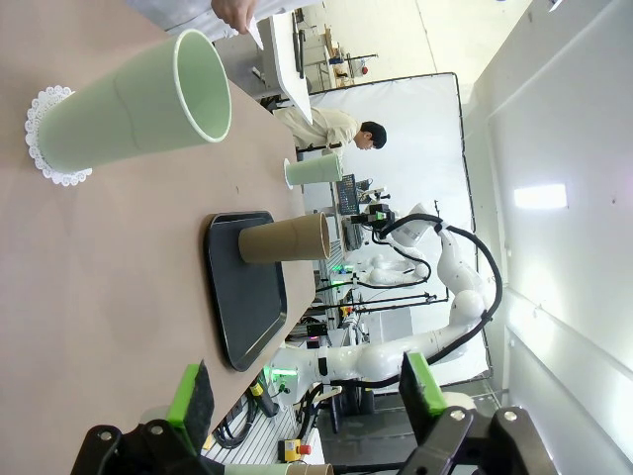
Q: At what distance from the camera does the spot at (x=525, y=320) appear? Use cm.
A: 321.8 centimetres
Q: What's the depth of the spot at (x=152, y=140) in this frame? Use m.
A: 0.226 metres
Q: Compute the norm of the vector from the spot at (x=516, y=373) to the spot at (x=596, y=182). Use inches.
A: 93.9 inches
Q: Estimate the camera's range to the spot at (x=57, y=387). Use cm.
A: 22.5 centimetres
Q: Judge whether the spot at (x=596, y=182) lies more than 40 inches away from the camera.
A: yes
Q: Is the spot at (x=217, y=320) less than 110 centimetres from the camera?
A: yes
